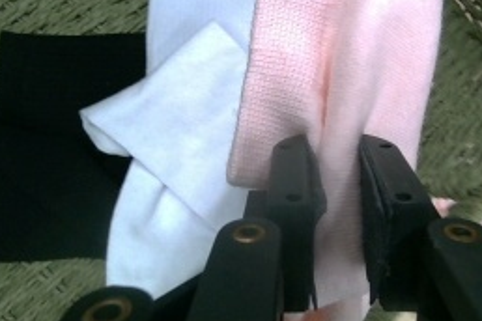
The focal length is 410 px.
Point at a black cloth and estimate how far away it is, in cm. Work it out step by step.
Position in the image: (8, 183)
Edge pixels: (20, 36), (20, 260)
Apparent size = 260 − 36 = 224 px
True size ≈ 11.8 cm
Distance = focal length × true size / apparent size = 410 × 11.8 / 224 = 21.6 cm
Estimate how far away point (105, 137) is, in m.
0.210
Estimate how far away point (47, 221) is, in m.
0.208
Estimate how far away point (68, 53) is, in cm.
22.1
